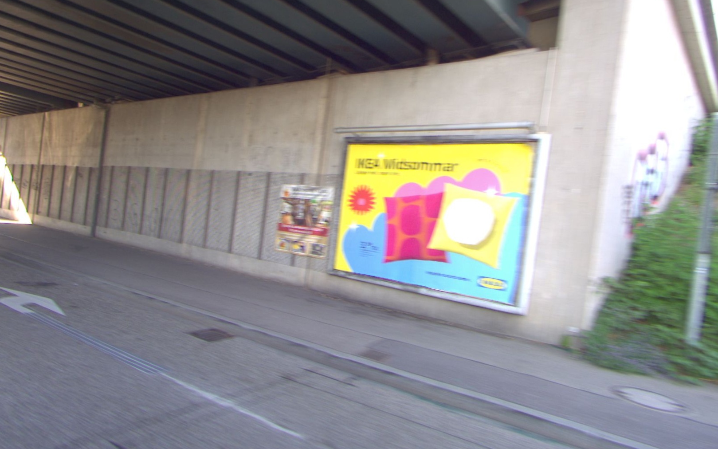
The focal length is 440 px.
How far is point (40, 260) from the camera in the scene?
938 centimetres

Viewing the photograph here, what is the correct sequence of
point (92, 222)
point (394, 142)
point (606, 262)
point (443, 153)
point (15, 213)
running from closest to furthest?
point (606, 262), point (443, 153), point (394, 142), point (92, 222), point (15, 213)

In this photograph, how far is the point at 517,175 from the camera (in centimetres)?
713

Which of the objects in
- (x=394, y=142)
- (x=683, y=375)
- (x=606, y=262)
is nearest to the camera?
(x=683, y=375)

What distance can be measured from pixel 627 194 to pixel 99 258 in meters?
11.3

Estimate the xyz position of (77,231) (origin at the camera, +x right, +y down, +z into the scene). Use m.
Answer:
(-10.22, 0.24, 15.43)

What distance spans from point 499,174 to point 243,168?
20.6ft

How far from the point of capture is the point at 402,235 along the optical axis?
8.16 meters

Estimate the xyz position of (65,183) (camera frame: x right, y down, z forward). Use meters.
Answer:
(-11.25, -1.53, 16.27)

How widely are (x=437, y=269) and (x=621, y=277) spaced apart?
3.18 meters

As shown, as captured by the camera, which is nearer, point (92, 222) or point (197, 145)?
point (197, 145)

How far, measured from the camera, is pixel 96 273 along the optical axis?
8471 millimetres

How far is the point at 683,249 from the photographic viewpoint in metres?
7.30

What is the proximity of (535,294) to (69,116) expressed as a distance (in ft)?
57.5

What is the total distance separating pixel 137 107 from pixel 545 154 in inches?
487

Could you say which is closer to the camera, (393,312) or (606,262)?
(606,262)

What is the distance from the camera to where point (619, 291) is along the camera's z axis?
7.44 m

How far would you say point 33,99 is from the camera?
59.1ft

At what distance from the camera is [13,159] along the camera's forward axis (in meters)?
19.3

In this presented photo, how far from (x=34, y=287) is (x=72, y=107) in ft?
53.4

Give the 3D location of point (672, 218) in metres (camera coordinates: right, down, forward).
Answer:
(6.46, -0.12, 9.38)

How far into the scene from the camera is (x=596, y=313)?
680cm
